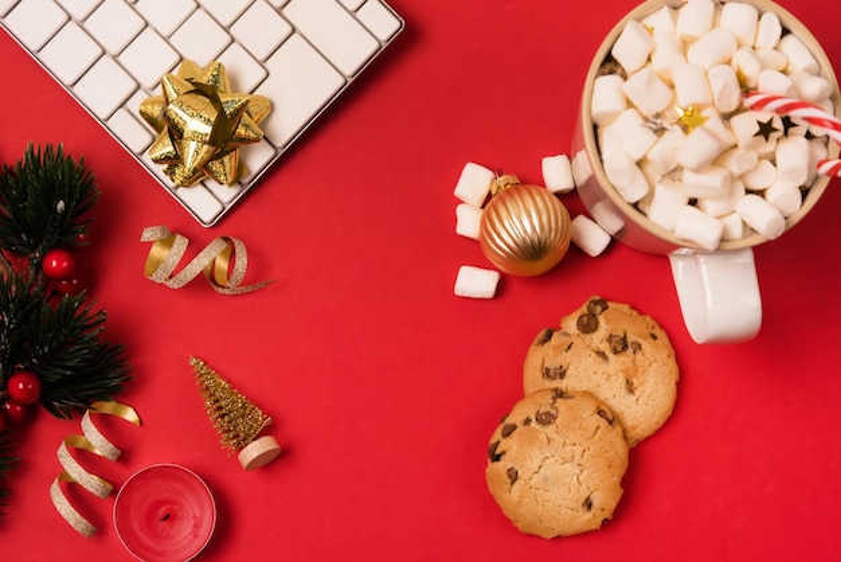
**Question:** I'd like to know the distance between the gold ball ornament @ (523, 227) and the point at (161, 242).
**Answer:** 13.9 cm

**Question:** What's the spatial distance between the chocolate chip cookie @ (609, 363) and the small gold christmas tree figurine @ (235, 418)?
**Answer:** 14.2 cm

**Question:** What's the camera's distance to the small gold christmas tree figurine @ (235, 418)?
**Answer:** 49.6 cm

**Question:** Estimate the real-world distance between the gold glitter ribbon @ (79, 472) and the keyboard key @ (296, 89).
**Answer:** 16.6 cm

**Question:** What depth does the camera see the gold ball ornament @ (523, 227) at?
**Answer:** 46.6 cm

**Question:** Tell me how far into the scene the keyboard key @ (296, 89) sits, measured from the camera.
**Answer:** 49.5 cm

